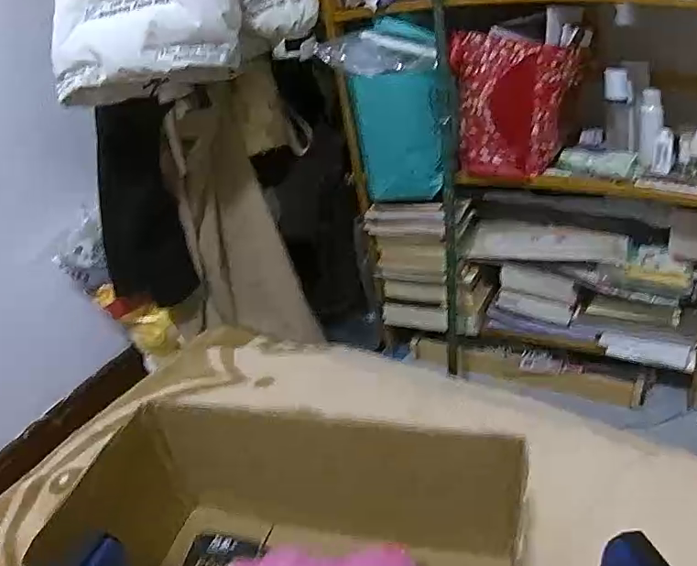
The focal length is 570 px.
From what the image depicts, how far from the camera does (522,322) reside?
1.066 metres

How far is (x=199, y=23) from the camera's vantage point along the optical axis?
0.753 metres

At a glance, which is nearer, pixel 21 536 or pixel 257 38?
pixel 21 536

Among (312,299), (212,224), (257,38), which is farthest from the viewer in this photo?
(312,299)

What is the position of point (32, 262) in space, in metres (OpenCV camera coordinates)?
(-0.707, -0.070, 1.133)

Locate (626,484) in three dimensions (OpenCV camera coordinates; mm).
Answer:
(205, 142, 359)

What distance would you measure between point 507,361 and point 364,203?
1.395 ft

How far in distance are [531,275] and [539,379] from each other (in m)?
0.216

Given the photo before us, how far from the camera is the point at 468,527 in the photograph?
1.022 ft

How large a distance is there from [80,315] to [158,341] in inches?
9.08

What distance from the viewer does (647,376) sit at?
971mm

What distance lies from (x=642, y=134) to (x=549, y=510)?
769 millimetres

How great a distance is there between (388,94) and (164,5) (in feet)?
1.279

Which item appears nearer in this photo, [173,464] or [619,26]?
[173,464]

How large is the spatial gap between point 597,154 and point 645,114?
0.118 metres

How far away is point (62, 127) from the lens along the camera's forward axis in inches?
44.73

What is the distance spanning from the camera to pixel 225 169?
1090 millimetres

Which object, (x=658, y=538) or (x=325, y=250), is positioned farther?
(x=325, y=250)

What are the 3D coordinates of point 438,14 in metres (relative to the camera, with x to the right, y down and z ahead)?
(0.139, -0.441, 0.837)

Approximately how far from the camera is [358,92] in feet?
3.059

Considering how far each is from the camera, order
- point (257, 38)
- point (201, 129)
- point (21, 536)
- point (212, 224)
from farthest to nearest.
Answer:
point (212, 224) > point (201, 129) > point (257, 38) > point (21, 536)

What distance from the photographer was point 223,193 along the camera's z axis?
43.92 inches

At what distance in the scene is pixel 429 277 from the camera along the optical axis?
109.4 cm
